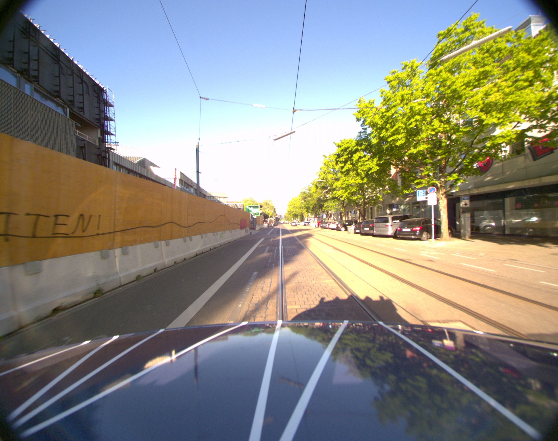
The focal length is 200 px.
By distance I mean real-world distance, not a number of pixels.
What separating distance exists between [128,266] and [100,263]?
90 cm

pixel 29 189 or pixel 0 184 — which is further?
pixel 29 189

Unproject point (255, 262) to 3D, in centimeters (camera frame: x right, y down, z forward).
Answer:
(-103, 167, 829)

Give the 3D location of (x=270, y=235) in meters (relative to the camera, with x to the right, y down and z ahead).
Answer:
(-1.13, 1.56, 24.05)

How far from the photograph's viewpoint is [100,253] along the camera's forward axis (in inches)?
186

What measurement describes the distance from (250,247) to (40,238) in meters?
9.79

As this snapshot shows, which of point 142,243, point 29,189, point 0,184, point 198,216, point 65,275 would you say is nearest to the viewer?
point 0,184

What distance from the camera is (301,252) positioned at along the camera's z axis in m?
10.7

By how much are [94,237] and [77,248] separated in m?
0.43

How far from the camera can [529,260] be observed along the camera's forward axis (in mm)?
7672

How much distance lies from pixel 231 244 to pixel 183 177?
49.1m

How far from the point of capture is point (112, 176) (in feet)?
16.2

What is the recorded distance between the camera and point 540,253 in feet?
28.0

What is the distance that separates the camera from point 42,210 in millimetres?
3514

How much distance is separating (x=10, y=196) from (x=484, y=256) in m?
14.6

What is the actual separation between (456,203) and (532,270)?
1263 cm

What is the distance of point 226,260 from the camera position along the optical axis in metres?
8.83

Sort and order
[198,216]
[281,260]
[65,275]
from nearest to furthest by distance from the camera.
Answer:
[65,275]
[281,260]
[198,216]

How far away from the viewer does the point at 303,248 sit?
12435 mm

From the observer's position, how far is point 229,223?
16.6m

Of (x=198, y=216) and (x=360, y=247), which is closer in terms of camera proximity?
(x=198, y=216)

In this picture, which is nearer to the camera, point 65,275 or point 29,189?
point 29,189

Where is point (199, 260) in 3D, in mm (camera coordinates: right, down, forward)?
(-3835, 1799, 9335)
